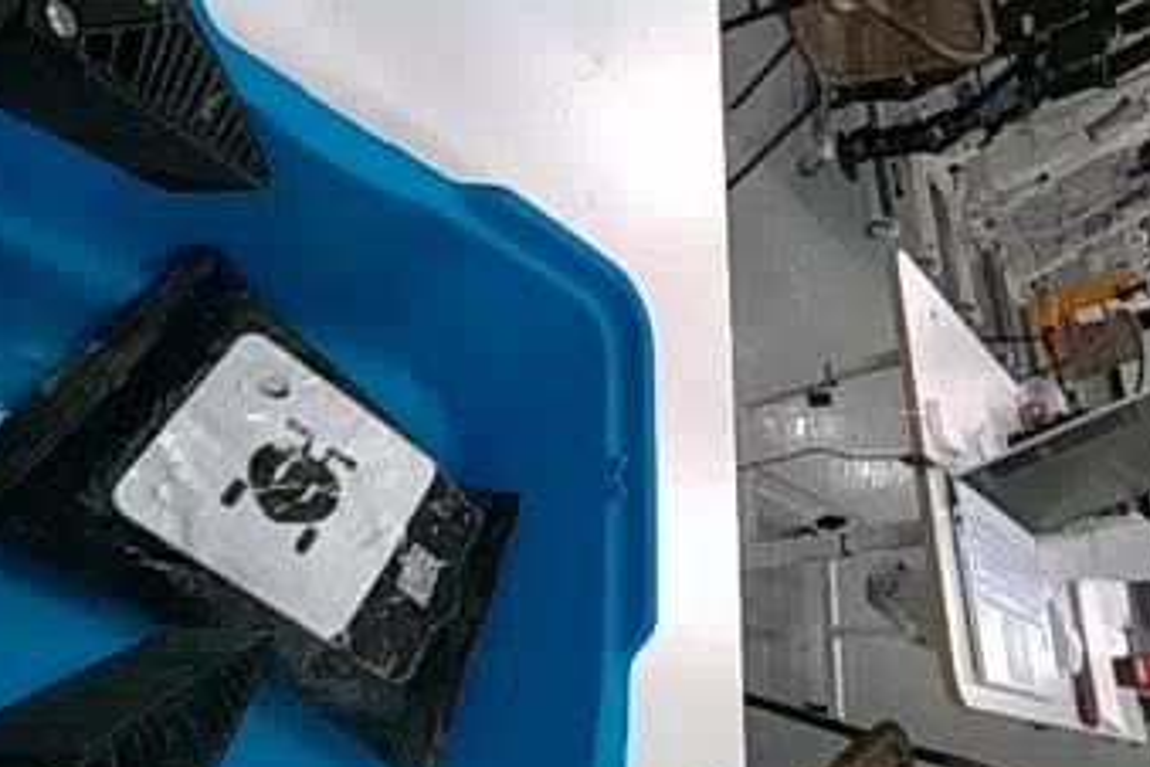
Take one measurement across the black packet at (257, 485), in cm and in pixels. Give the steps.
Actual size ≈ 13.5 cm
Endpoints: (51, 378), (487, 605)
Apparent size = √((487 − 51)² + (605 − 378)²) = 492 px
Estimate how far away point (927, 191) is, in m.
3.88
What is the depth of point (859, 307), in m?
2.94
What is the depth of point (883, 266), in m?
3.27
